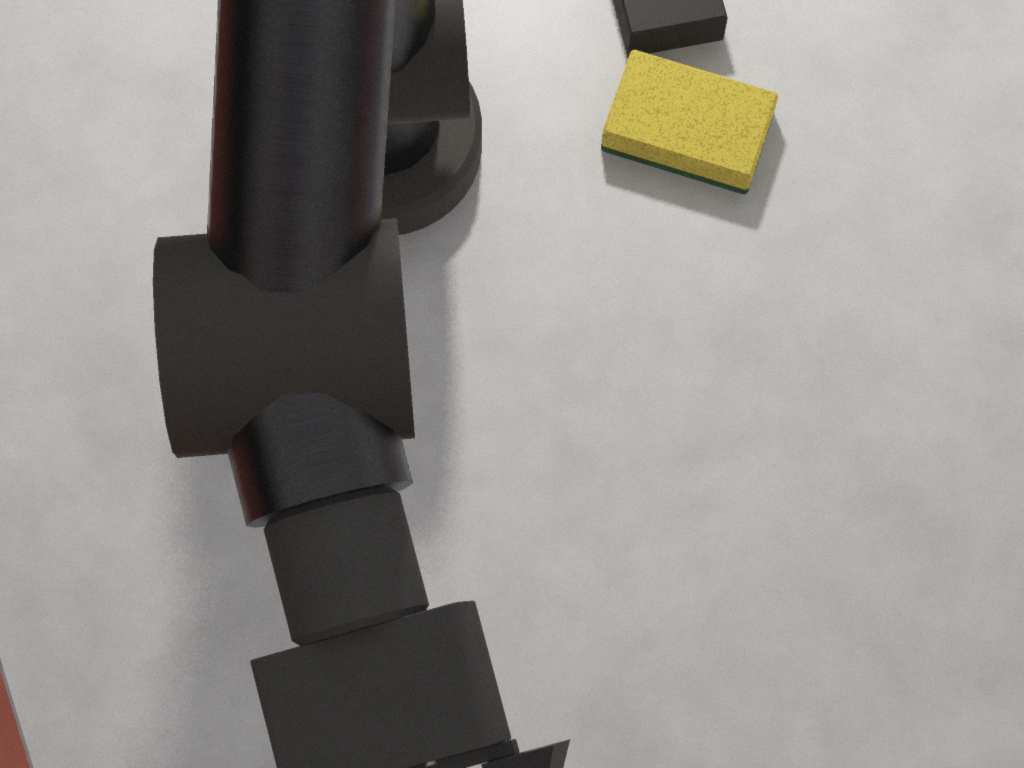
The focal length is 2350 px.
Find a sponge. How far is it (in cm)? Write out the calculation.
Position in the image: (689, 122)
Endpoints: (614, 99), (763, 144)
Size in the image = √((763 - 614)² + (144 - 99)²) = 156 px
Actual size ≈ 9.1 cm
Depth = focal length × actual size / size in the image = 2350 × 9.1 / 156 = 137.1 cm
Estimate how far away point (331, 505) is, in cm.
91.8
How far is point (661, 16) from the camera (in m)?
1.387
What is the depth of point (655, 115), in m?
1.370
